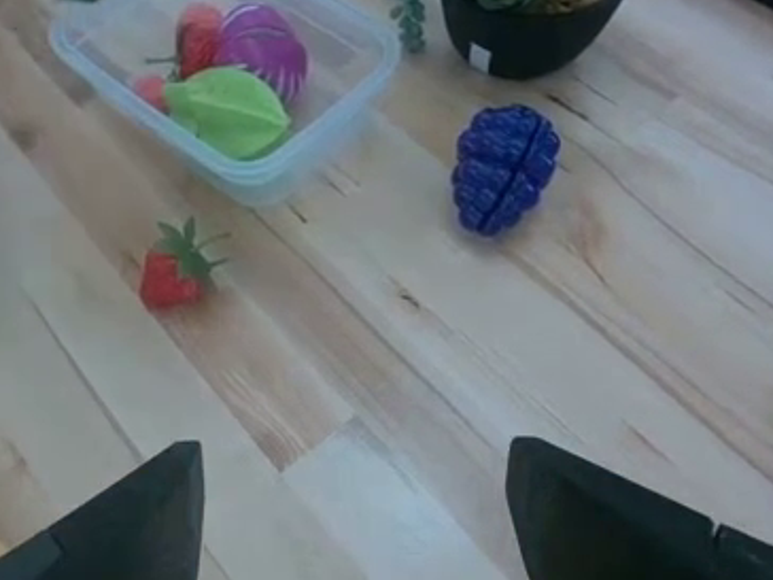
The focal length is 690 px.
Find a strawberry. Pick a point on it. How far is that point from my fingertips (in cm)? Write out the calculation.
Where the fingertips would meet: pixel (358, 462), depth ~ 10.9 cm
Strawberry: pixel (177, 268), depth ~ 32.6 cm
Forward = object depth - fingertip depth = 32.6 - 10.9 = 21.7 cm
Right of the fingertips ~ -6.5 cm
Down from the fingertips ~ -5.5 cm
Total distance = sqrt(forward**2 + right**2 + down**2) = sqrt(21.7**2 + (-6.5)**2 + (-5.5)**2) = 23.3 cm
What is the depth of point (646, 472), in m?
0.289
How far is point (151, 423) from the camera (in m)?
0.319
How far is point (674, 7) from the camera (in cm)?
41.8
